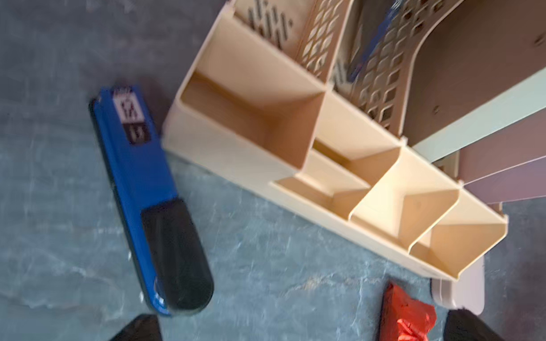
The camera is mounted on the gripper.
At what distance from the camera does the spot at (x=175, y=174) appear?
24.7 cm
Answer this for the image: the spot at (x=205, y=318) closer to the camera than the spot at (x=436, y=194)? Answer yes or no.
yes
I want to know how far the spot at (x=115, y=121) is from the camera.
19.7 cm
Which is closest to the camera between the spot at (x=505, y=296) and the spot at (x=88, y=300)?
the spot at (x=88, y=300)
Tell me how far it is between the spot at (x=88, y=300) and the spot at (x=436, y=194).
29.1 cm
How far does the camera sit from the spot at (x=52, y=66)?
22.2 cm
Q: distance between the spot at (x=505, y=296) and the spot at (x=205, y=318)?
45.0 cm
